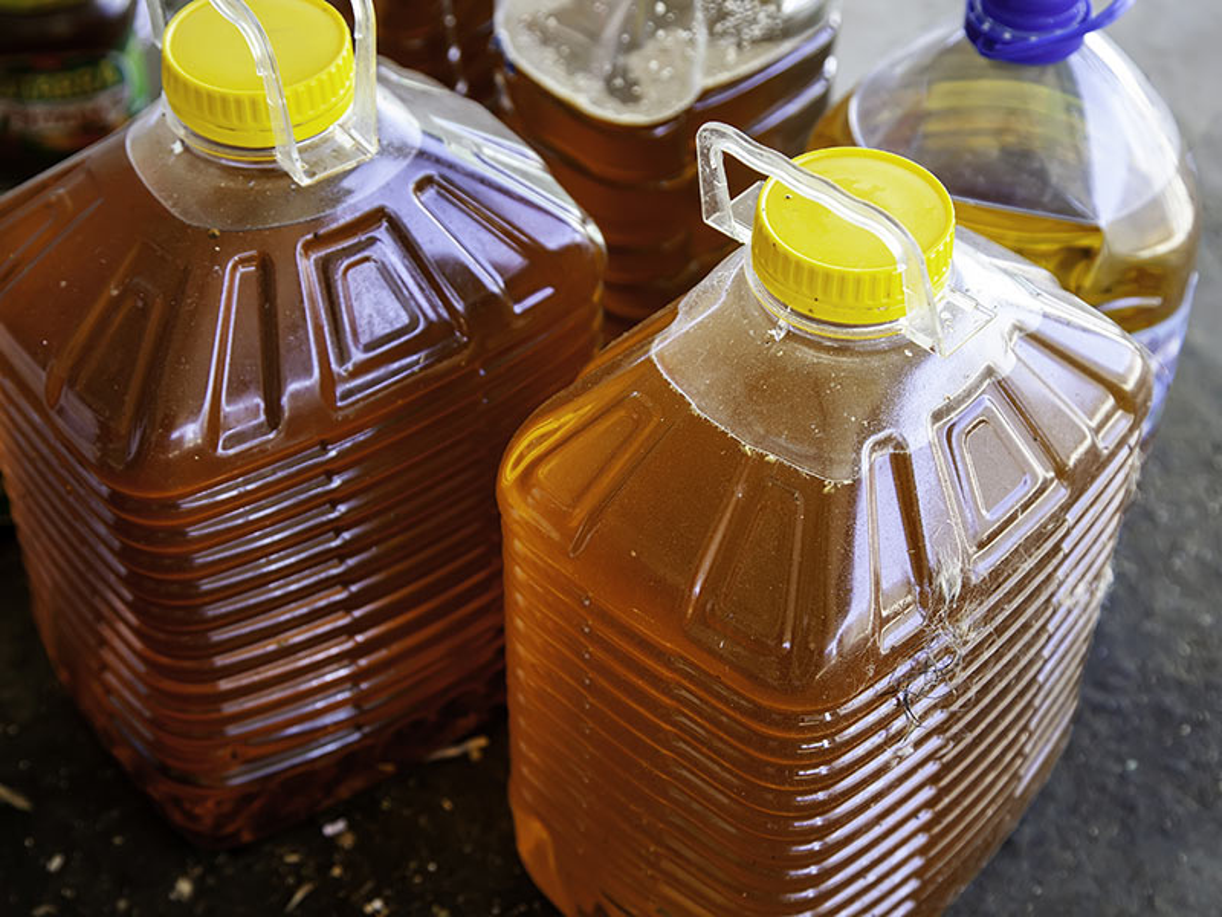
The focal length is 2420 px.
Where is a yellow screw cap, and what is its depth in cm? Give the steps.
Location: (843, 248)
Opposite edges: (756, 274), (949, 199)
Apparent span = sqrt((949 - 756)^2 + (274 - 199)^2) = 207 px
Real span: about 5.2 cm
Depth = focal length * real span / apparent span = 2420 * 5.2 / 207 = 60.8 cm
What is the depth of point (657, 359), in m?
0.648
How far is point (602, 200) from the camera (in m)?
0.822
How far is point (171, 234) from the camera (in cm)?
67.4
